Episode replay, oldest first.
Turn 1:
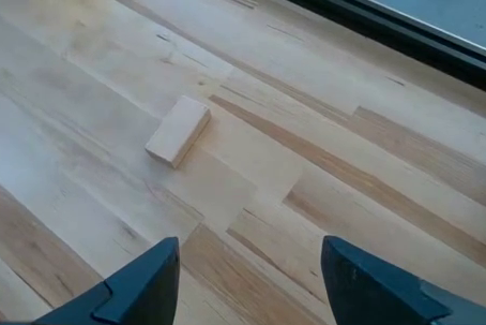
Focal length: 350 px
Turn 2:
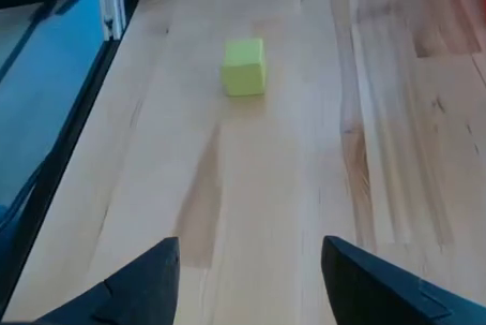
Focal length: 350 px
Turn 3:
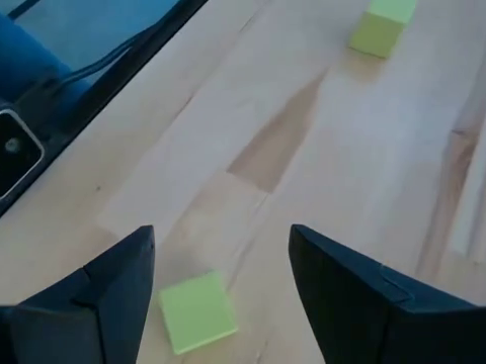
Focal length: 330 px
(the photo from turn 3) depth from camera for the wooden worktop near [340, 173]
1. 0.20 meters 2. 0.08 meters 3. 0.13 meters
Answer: 1.
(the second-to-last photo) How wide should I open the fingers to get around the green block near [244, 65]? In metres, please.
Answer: 0.03 meters
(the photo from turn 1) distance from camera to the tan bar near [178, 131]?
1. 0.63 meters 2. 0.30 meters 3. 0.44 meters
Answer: 2.
